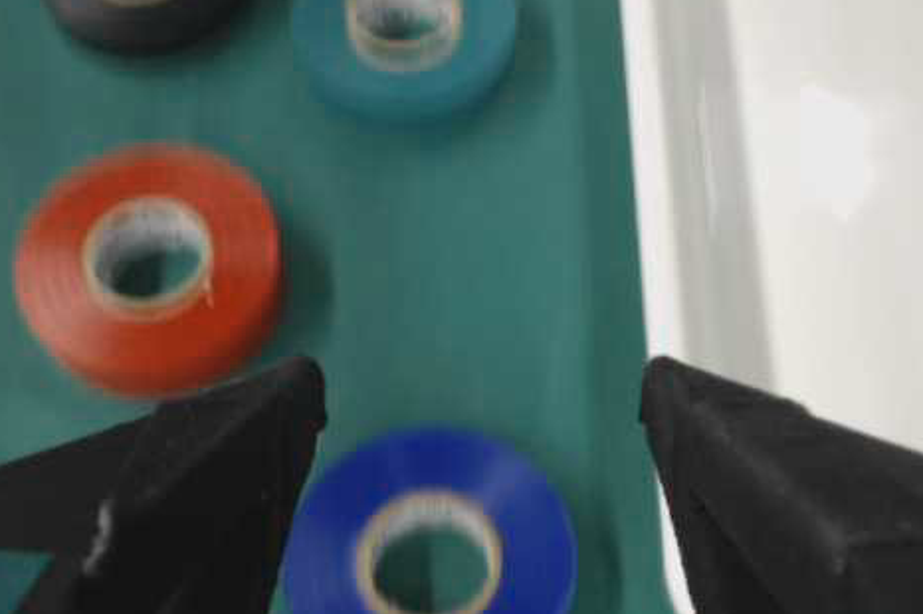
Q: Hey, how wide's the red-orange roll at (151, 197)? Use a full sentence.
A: The red-orange roll at (151, 197) measures 7.5 centimetres across.
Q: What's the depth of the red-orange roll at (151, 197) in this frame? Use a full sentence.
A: As far as I can tell, the red-orange roll at (151, 197) is 37.2 centimetres from the camera.
